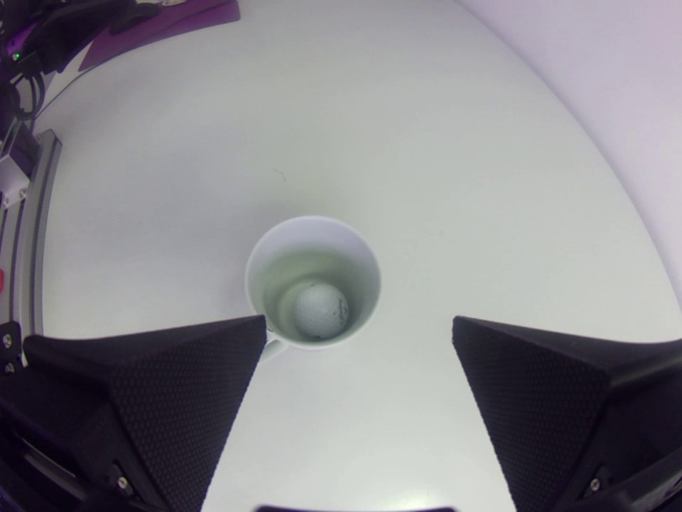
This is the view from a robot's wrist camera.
Is the golf ball at (x=320, y=308) or the mug at (x=255, y=284) the nearer one?
A: the mug
B: the golf ball
A

How far from the camera would you say the spot at pixel (x=198, y=288) is?
A: 27.6 cm
B: 58.7 cm
C: 13.0 cm
A

Report the depth value at the spot at pixel (x=149, y=107).
A: 55.9 cm
B: 36.0 cm
C: 86.9 cm
D: 135.0 cm
B

If you stretched a string from the spot at pixel (x=294, y=395) straight to the golf ball at (x=320, y=308), how long would it be?
A: 7.7 cm
B: 10.8 cm
A

Could you estimate how far the spot at pixel (x=294, y=395) is from the camera?
A: 105.5 cm
B: 24.9 cm
C: 40.3 cm
D: 65.2 cm
B

Find out if the spot at pixel (x=444, y=257) is farther than 70 cm from the camera
A: No
B: Yes
A

Please determine how far apart the mug at (x=255, y=284) and the spot at pixel (x=617, y=263) are.
A: 31.0 cm
B: 45.9 cm
B

